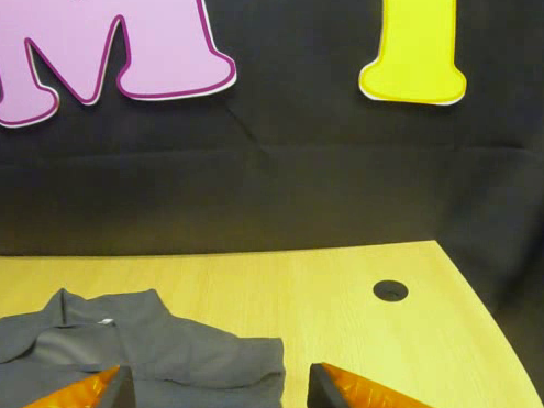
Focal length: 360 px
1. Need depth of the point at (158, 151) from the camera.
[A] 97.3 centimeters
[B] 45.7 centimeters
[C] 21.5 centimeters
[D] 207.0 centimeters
[B] 45.7 centimeters
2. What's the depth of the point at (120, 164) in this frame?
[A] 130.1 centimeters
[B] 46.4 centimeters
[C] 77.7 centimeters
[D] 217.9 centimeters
[B] 46.4 centimeters
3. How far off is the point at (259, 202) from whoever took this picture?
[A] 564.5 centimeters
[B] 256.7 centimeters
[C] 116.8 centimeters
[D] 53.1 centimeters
[D] 53.1 centimeters
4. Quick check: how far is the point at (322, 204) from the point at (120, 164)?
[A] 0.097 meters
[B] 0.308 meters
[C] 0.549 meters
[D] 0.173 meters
[B] 0.308 meters
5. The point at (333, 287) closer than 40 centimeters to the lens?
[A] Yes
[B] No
[B] No
